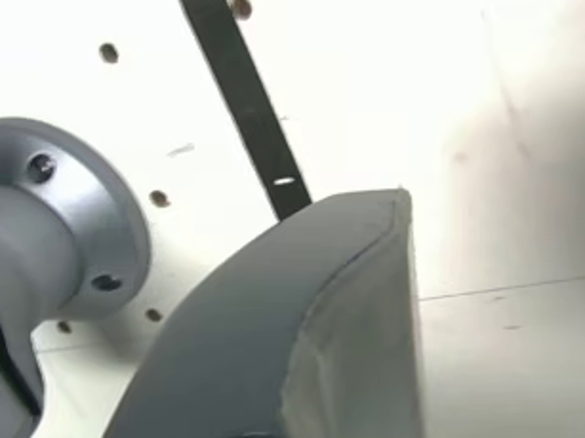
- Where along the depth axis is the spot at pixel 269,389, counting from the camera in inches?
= 3.1
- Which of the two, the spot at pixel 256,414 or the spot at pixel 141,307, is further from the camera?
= spot at pixel 141,307
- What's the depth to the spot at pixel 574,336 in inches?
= 12.2
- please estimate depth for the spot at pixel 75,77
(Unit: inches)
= 13.2
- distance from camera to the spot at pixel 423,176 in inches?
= 11.8
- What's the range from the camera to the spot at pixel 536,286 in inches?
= 12.0
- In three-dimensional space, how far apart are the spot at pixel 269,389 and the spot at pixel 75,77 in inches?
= 11.1
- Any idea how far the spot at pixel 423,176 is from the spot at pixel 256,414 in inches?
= 9.2
